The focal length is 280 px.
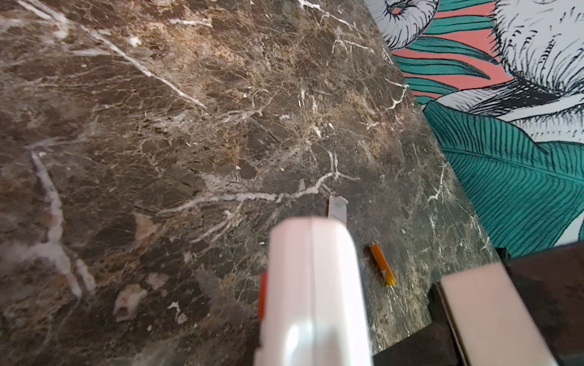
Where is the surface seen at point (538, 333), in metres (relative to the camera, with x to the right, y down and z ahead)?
(0.067, 0.038, 0.077)

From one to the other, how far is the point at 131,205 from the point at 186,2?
18.1 cm

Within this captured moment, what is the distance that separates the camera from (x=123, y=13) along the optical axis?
0.676 ft

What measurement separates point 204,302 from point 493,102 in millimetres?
662

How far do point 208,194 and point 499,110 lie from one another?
63.6 cm

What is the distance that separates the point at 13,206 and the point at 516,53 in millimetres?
736

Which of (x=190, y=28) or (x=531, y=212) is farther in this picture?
(x=531, y=212)

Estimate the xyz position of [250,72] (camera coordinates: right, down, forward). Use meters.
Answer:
(-0.040, -0.102, 0.276)

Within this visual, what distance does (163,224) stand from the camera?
17.6 centimetres

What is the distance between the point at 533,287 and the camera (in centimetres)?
8.4

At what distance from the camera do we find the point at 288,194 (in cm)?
25.2

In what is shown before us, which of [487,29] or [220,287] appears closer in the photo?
[220,287]

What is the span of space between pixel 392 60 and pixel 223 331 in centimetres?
58.5

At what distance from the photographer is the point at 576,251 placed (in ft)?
0.275

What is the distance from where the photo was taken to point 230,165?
0.730 feet

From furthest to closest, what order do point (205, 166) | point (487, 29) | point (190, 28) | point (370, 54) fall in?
point (487, 29) > point (370, 54) > point (190, 28) > point (205, 166)

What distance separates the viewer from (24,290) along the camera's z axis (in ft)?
0.428

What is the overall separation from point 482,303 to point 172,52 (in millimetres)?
242

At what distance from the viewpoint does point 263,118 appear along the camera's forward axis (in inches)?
10.41

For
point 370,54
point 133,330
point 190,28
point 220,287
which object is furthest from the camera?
point 370,54

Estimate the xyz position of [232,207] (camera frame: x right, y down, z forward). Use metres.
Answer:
(-0.043, 0.016, 0.211)

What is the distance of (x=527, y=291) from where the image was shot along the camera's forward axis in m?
0.084

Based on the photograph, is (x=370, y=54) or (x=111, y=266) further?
(x=370, y=54)
